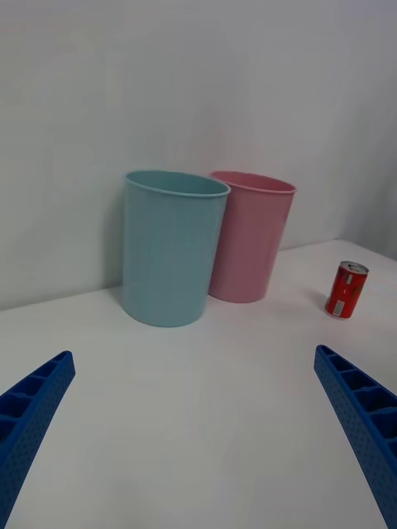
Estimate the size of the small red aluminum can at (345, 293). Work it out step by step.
Physical span ≈ 11.0 cm
Edges: (337, 317), (356, 263)
Span in pixels = √((356 − 337)² + (317 − 263)²) = 57 px
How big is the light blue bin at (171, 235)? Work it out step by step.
Physical span ≈ 26.6 cm
Edges: (170, 325), (178, 173)
Span in pixels = √((178 − 170)² + (325 − 173)²) = 152 px
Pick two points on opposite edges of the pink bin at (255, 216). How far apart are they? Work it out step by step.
Physical span ≈ 25.9 cm
Edges: (251, 302), (254, 174)
Span in pixels = √((254 − 251)² + (302 − 174)²) = 128 px
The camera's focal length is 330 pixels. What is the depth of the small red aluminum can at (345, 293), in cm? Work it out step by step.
Distance from the camera = focal length × physical span ÷ span in pixels = 330 × 11.0 ÷ 57 = 63.7 cm
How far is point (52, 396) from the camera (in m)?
0.12
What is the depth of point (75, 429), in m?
0.33
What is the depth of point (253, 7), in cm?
56.3
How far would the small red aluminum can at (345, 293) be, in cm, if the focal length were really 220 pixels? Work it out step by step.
Distance from the camera = focal length × physical span ÷ span in pixels = 220 × 11.0 ÷ 57 = 42.5 cm
